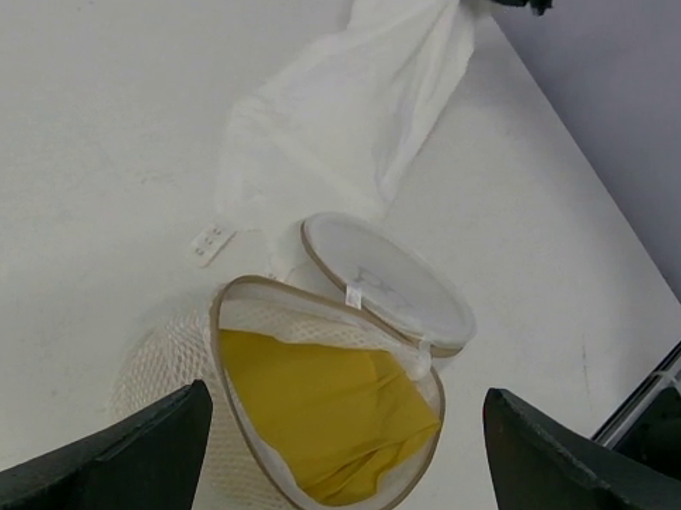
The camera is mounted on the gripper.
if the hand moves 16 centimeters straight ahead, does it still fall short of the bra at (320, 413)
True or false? False
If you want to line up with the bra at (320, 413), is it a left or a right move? Left
